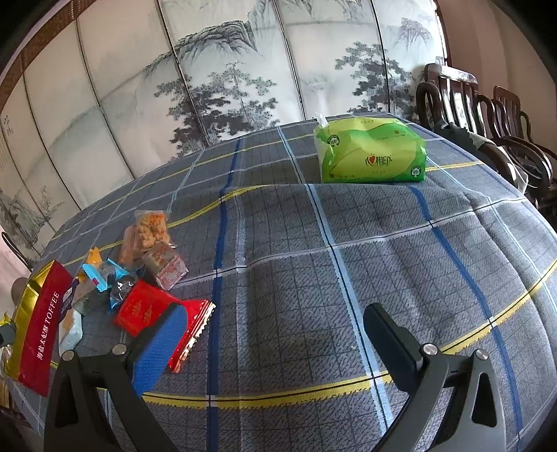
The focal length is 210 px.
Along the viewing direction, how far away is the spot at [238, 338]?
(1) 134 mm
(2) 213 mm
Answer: 1
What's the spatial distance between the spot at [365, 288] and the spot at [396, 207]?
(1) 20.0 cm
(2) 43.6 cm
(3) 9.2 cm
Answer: 3
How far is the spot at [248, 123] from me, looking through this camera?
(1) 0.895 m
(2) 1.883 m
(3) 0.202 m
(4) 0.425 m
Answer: 1
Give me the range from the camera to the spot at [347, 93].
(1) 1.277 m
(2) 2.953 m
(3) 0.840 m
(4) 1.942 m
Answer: 3
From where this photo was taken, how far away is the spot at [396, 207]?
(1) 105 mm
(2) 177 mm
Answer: 2
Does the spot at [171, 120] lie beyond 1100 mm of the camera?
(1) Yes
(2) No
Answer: 2
